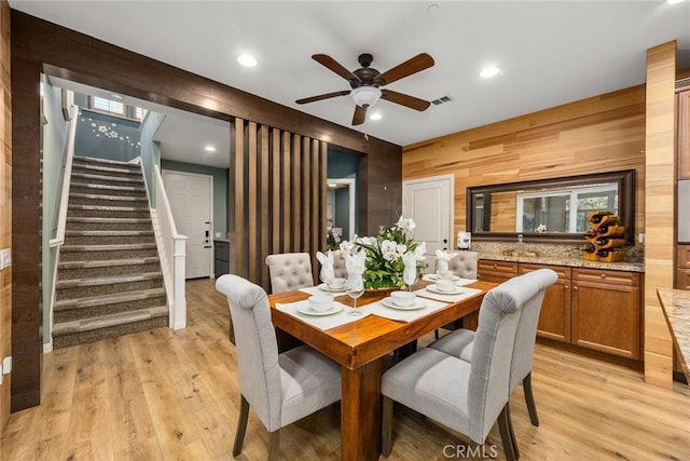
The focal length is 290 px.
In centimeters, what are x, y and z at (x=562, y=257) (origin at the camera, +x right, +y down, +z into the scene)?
(250, 31, 329)

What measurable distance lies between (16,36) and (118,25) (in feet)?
2.06

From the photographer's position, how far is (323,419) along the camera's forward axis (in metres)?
1.89

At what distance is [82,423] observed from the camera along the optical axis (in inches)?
71.4

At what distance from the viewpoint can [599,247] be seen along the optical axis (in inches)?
111

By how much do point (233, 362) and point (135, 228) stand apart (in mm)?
3284

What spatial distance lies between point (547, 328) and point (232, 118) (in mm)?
3955

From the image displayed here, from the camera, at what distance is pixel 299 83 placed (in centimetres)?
283

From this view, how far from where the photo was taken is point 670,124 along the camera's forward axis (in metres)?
2.22

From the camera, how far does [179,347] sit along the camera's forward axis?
2904 mm

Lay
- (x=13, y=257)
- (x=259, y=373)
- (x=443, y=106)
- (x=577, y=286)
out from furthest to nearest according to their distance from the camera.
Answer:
(x=443, y=106)
(x=577, y=286)
(x=13, y=257)
(x=259, y=373)

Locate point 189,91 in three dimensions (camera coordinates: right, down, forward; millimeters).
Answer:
(-1456, -1300, 2682)

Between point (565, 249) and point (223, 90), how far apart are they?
4142mm

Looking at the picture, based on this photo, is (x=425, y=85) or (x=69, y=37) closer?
(x=69, y=37)

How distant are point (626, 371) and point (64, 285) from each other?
18.6 ft

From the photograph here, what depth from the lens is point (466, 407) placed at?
1276 millimetres

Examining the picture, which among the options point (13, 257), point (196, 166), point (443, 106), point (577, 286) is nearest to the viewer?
point (13, 257)

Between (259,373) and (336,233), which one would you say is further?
(336,233)

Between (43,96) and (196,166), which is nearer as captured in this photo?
(43,96)

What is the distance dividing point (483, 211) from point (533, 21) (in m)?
2.44

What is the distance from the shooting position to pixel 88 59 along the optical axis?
219 cm

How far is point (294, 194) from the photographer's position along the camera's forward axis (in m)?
3.52

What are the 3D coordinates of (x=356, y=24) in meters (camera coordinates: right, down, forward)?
(0.08, -1.44, 2.00)
